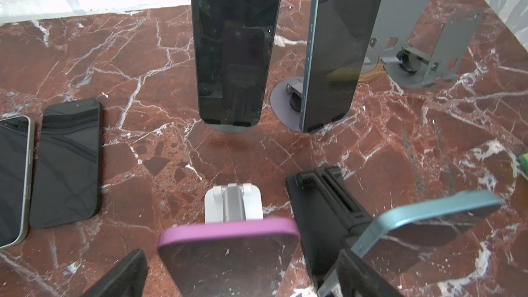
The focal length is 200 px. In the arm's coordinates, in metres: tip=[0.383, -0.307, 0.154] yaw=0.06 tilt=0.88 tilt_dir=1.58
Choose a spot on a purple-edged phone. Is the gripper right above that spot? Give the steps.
Purple-edged phone: pixel (229, 272)
Spot straight below the gripper: (239, 261)
Error right in the image ≈ -0.004 m
Error up in the image ≈ -0.006 m
Image right, in the arm's axes = (cos(yaw), sin(yaw)) = (cos(0.06), sin(0.06)) = (0.998, 0.060)
Image up, in the arm's axes = (-sin(yaw), cos(yaw)) = (-0.060, 0.998)
Move = error right × image right + error up × image up = -0.004 × (0.998, 0.060) + (-0.006) × (-0.060, 0.998) = (-0.004, -0.006) m
Goal = tip + move = (0.383, -0.307) + (-0.004, -0.006) = (0.379, -0.313) m
Distance to move = √((-0.004)² + (-0.006)²) = 0.007 m
Lined up (within 0.02 m)? 0.007 < 0.02, so yes
